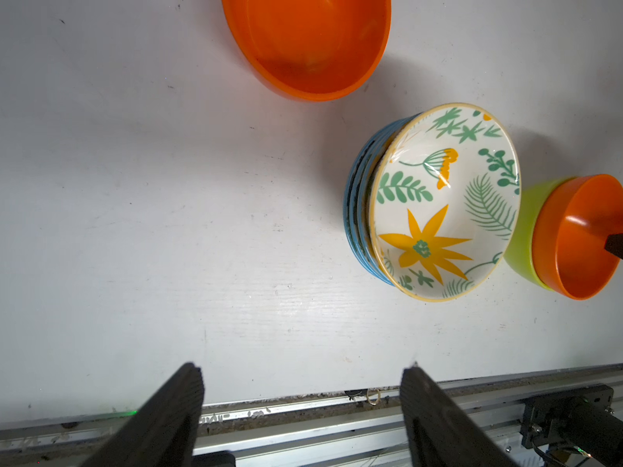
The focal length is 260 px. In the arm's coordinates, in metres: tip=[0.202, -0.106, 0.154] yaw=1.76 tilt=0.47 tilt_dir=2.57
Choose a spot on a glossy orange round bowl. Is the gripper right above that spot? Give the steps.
Glossy orange round bowl: pixel (312, 46)
Where the gripper would land: (250, 267)
Offset right in the picture ≈ 0.051 m
Offset up in the picture ≈ 0.168 m
Picture right, in the arm's axes = (cos(yaw), sin(yaw)) = (cos(1.76), sin(1.76)) = (-0.188, 0.982)
Picture up, in the arm's axes = (-sin(yaw), cos(yaw)) = (-0.982, -0.188)
Move = offset right × picture right + offset up × picture up = 0.051 × (-0.188, 0.982) + 0.168 × (-0.982, -0.188) = (-0.175, 0.018) m
Goal = tip + move = (0.202, -0.106) + (-0.175, 0.018) = (0.027, -0.088) m
Length of the move = √((-0.175)² + 0.018²) = 0.176 m
Lined up (within 0.02 m)? 0.176 ≥ 0.02, so no
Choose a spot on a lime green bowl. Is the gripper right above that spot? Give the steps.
Lime green bowl: pixel (517, 255)
Where the gripper would land: (250, 267)
Offset right in the picture ≈ 0.262 m
Offset up in the picture ≈ 0.001 m
Picture right, in the arm's axes = (cos(yaw), sin(yaw)) = (cos(1.76), sin(1.76)) = (-0.188, 0.982)
Picture up, in the arm's axes = (-sin(yaw), cos(yaw)) = (-0.982, -0.188)
Move = offset right × picture right + offset up × picture up = 0.262 × (-0.188, 0.982) + 0.001 × (-0.982, -0.188) = (-0.050, 0.257) m
Goal = tip + move = (0.202, -0.106) + (-0.050, 0.257) = (0.152, 0.151) m
Length of the move = √((-0.050)² + 0.257²) = 0.262 m
Lined up (within 0.02 m)? 0.262 ≥ 0.02, so no
